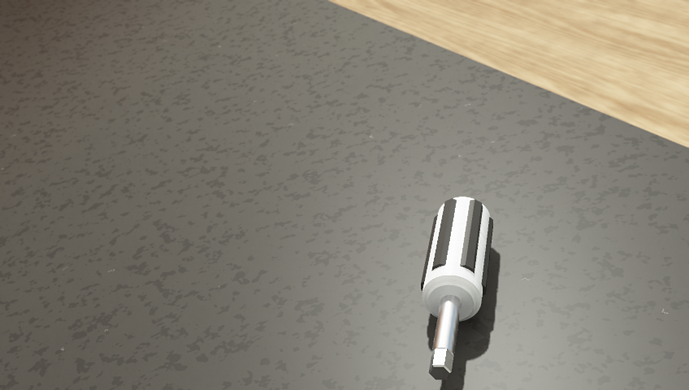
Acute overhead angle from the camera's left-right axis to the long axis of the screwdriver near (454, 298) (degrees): 79
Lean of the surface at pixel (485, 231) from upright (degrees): 24
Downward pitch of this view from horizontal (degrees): 30
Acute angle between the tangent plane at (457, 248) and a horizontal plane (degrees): 11
